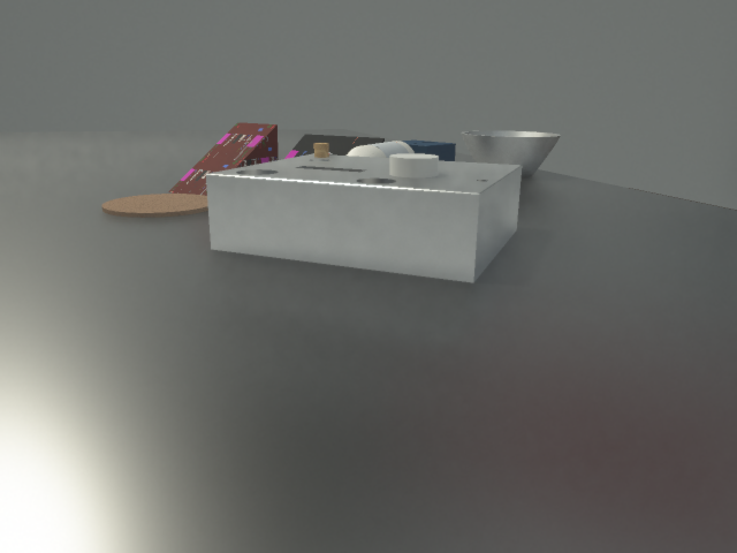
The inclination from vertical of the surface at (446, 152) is 0 degrees.
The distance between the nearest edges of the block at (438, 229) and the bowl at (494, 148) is 0.287 m.
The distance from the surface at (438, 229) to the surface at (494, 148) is 0.455 m.
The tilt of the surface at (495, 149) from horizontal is 61 degrees.
